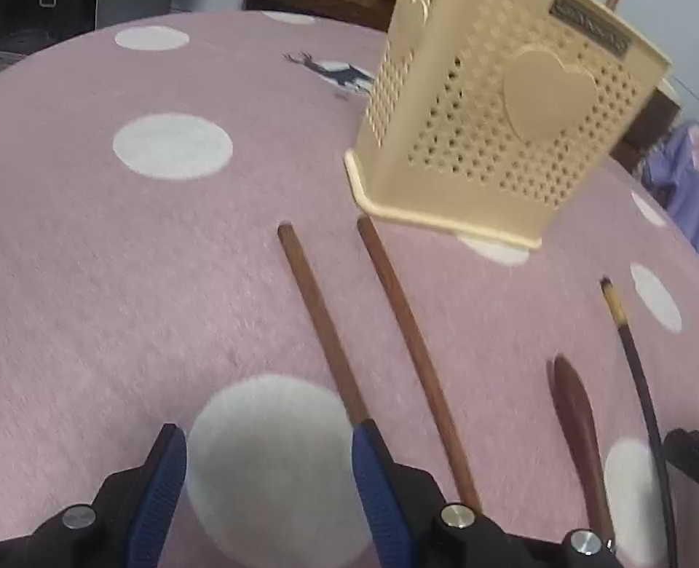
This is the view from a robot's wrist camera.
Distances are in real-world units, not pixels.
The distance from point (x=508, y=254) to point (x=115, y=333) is 0.22 meters.
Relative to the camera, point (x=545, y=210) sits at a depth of 0.26 meters.
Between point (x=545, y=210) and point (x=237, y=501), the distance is 0.23 meters.
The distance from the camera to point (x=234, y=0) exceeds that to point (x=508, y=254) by 0.49 meters.
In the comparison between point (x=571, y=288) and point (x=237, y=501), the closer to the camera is point (x=237, y=501).
